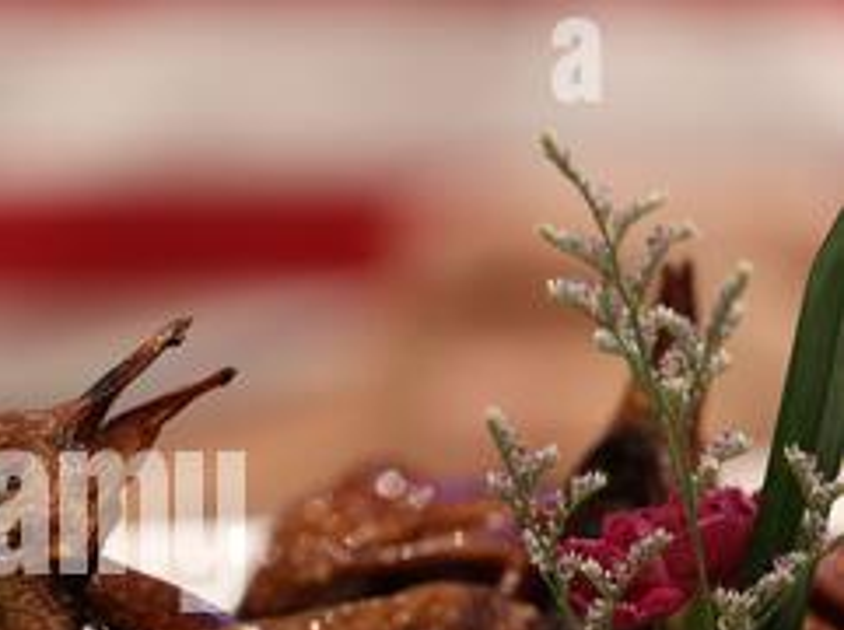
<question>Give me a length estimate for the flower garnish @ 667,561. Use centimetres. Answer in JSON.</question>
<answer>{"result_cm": 2.6}</answer>
